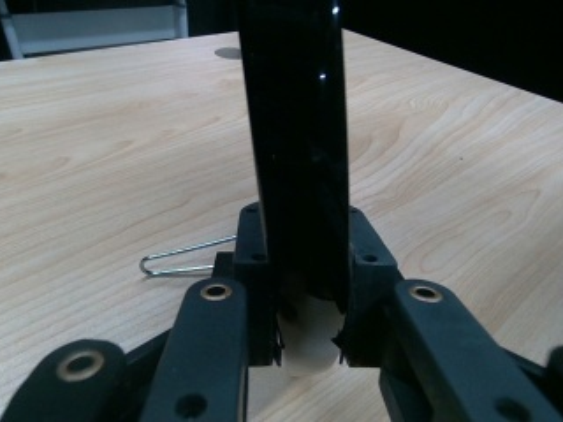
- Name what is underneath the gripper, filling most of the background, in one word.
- Table
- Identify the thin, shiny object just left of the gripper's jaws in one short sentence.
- It is a bent piece of metal wire.
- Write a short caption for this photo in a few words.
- Gripper holding a glossy black object
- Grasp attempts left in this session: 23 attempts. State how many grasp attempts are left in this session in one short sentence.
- There are 23 attempts left.
- How far does point column 58, row 130 sit from the point @ column 296, row 132, in millimeters? Return JSON.
- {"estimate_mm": 306}
